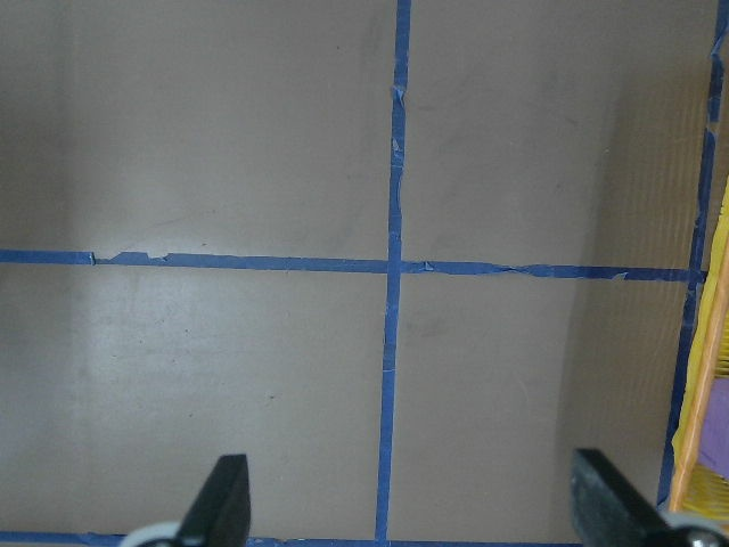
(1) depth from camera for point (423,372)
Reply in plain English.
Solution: Point (423,372) sits 42.2 centimeters from the camera.
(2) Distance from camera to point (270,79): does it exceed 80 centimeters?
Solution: No
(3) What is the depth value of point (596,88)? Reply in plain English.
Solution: The depth of point (596,88) is 39.0 centimeters.
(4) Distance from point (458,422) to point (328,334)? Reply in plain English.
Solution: The straight-line distance between point (328,334) and point (458,422) is 12.8 centimeters.
